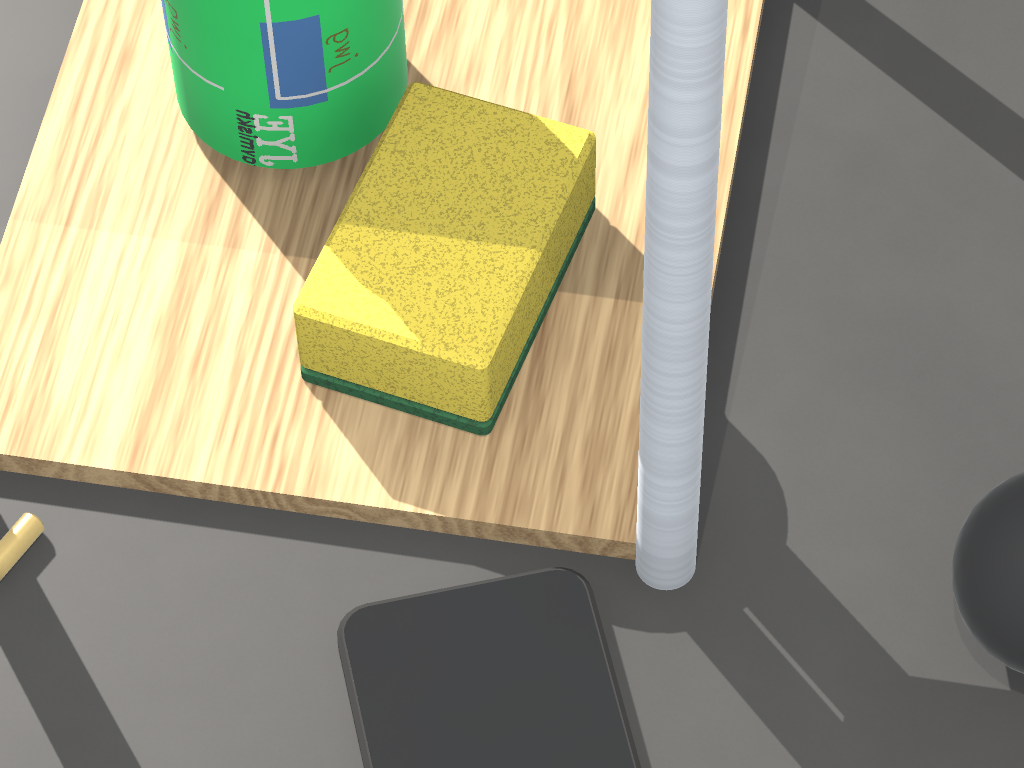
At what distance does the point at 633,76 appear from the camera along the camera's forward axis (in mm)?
960

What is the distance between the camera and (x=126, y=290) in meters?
0.917

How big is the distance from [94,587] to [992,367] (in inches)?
10.37

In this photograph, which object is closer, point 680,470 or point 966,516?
point 680,470

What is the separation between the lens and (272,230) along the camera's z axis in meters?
0.928

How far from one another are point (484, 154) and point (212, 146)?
0.298ft

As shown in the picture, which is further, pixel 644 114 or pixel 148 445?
pixel 644 114

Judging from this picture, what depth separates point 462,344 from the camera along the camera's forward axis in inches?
33.85

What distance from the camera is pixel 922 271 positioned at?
0.926 meters

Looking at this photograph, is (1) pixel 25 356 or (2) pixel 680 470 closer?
(2) pixel 680 470

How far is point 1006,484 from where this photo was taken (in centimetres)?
82.8

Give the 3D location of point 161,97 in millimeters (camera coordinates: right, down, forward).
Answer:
(-107, -87, 958)

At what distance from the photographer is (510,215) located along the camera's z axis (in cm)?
88.5

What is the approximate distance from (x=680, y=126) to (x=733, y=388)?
0.211 metres

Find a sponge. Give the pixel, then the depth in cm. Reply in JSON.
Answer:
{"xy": [447, 258], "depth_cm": 87.7}

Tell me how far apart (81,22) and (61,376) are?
134 mm

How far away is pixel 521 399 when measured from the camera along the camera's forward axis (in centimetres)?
89.2

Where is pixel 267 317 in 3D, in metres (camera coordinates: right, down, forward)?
(-0.071, -0.019, 0.910)
